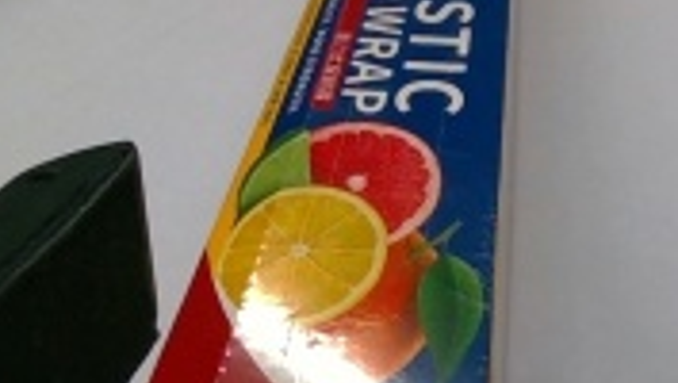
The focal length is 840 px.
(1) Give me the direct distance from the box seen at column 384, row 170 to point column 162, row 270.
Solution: Around 3.6 inches.
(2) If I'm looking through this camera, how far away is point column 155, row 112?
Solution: Roughly 11.0 inches.
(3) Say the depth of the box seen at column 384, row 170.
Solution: 6.3 inches from the camera.
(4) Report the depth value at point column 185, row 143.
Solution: 10.4 inches, roughly.
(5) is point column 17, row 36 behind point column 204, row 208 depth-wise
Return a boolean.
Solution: True
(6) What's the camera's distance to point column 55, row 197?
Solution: Estimated at 3.2 inches.
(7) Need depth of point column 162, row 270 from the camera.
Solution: The depth is 9.0 inches.
